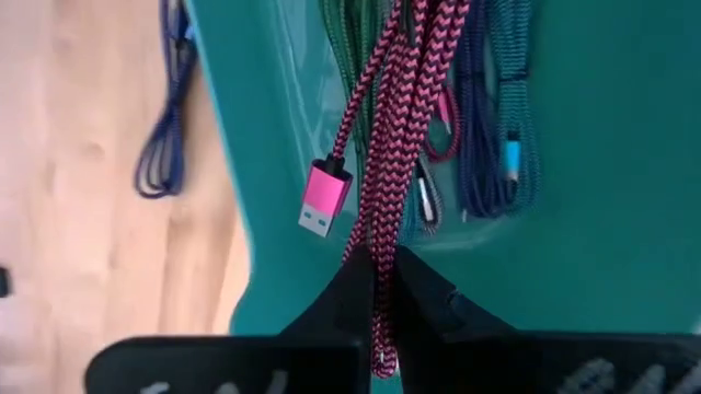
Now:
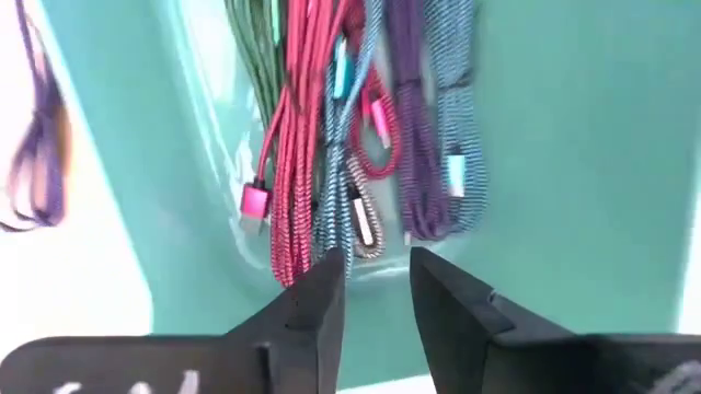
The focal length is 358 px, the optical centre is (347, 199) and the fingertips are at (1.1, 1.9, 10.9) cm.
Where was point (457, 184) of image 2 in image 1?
[512, 168]
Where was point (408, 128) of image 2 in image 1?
[468, 116]
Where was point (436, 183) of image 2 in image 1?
[493, 167]
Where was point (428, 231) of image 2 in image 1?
[484, 210]
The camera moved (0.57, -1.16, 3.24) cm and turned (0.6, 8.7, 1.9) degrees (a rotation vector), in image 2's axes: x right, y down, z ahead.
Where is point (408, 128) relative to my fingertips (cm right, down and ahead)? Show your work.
In image 1: (468, 116)
Lens distortion: small
With the camera's turn undone = (468, 116) rotated by (-0.6, -8.7, -1.9) degrees = (407, 120)
Disparity in y = 120 - 128 = -8 px, too small to triangulate
Estimated depth ≈ 18.8 cm
Right of the camera = (x - centre x) · depth / focal length = (408 - 347) · 18.8 / 358 = 3.2 cm
Down from the camera = (y - centre y) · depth / focal length = (128 - 199) · 18.8 / 358 = -3.7 cm
From the fingertips = (right, down, depth) - fingertips = (3.2, -3.7, 18.8) - (1.1, 1.9, 10.9) = (2.1, -5.6, 7.9) cm
Between the fingers? no
